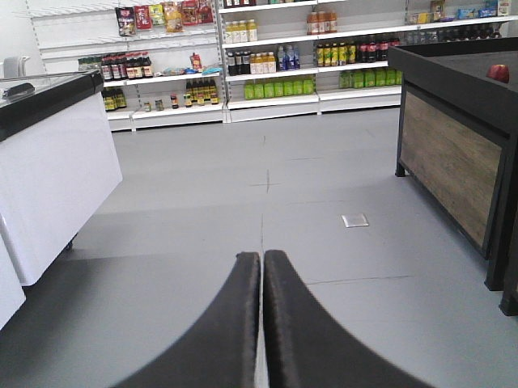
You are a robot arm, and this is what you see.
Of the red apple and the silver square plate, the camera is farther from the silver square plate.
